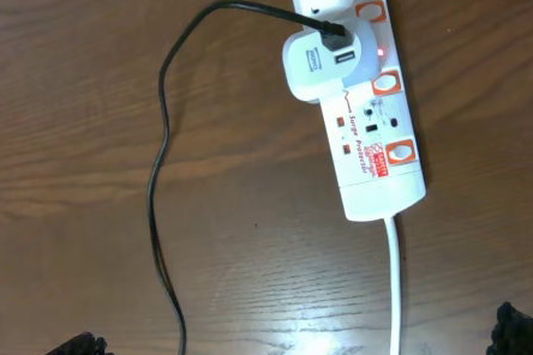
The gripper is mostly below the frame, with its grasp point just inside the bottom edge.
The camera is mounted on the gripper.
Depth-wise, along the approach, the tiny red light at <381, 50> lies in front of the fingers by 247 millimeters.
The lateral and vertical move bringing the gripper in line with the tiny red light at <381, 50> is 73 millimeters right and 59 millimeters up.
Looking down the gripper's axis, the fingertips are behind the chunky white adapter at <319, 62> by 221 millimeters.
The separation between the fingertips and the narrow white power strip at <364, 128> measures 240 millimeters.
